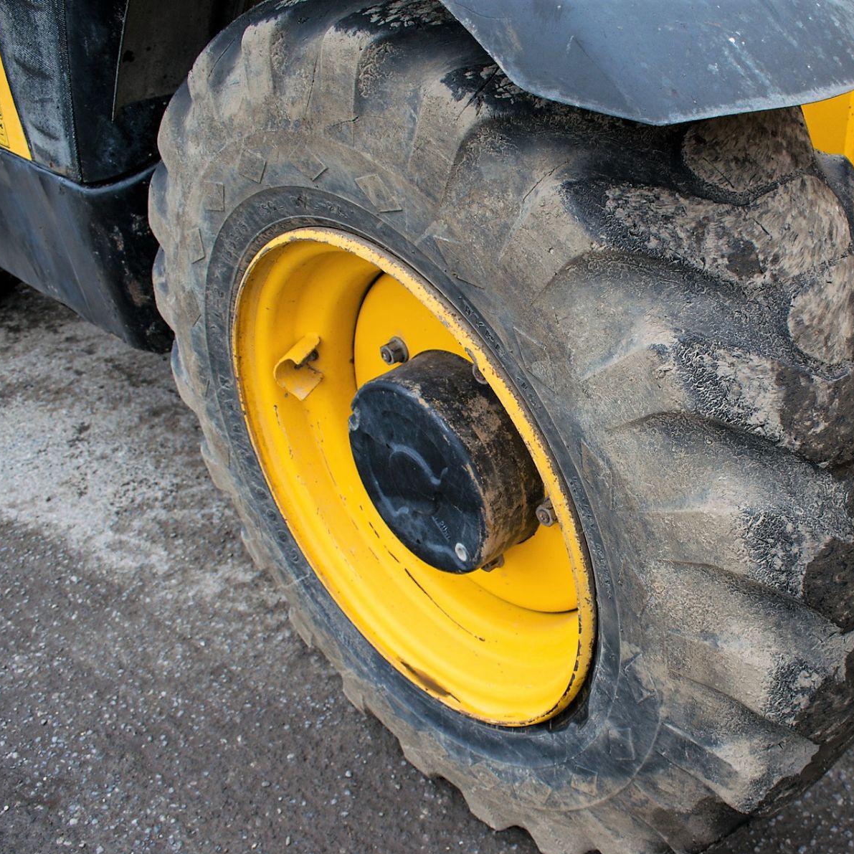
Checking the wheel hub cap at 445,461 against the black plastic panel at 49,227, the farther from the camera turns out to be the black plastic panel.
